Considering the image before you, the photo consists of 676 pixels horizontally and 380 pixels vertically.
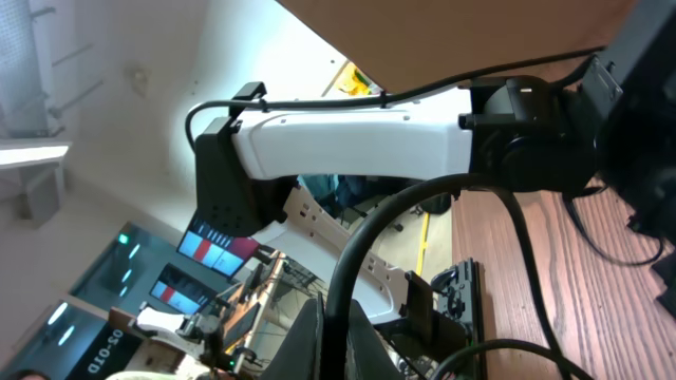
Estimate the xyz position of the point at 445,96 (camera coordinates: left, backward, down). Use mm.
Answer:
(-77, -239, -65)

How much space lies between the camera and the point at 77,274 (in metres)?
3.508

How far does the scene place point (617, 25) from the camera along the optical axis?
1.932 ft

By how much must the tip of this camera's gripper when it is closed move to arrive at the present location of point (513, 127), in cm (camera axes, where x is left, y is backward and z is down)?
(-11.0, -11.4, -7.3)

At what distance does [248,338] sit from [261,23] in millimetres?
2064

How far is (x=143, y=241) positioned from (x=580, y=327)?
4360 millimetres

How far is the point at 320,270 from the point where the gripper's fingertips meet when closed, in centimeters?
28.6

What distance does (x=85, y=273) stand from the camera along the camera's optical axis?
11.629 ft

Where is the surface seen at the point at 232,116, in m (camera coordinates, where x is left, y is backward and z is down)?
(0.083, -0.279, -0.059)

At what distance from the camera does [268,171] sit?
0.288 m

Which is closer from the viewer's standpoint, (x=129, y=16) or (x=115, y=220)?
(x=129, y=16)

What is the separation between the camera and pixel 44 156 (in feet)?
10.051

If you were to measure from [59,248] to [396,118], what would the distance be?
14.454ft

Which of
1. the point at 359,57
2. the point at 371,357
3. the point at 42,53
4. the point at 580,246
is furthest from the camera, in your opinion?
the point at 42,53

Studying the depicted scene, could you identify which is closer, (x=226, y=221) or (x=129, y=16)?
(x=226, y=221)

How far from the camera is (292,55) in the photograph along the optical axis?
2515mm

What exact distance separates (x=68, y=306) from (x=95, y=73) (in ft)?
7.626

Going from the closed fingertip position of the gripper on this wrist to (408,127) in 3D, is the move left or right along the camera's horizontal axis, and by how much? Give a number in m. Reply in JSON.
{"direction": "right", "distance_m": 0.050}

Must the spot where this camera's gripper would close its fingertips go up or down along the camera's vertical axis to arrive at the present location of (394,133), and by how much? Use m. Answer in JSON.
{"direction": "up", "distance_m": 0.074}

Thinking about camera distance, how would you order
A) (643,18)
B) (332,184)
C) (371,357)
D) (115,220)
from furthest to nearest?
(115,220) > (332,184) > (643,18) > (371,357)

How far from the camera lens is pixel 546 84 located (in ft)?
0.748

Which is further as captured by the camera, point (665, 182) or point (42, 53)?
point (42, 53)

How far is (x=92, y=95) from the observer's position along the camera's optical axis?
3.021 meters

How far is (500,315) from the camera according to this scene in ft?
1.568

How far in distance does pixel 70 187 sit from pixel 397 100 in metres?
4.526

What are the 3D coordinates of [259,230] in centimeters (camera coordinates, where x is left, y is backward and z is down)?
(7.1, -32.3, 3.9)

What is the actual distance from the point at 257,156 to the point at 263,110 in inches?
1.48
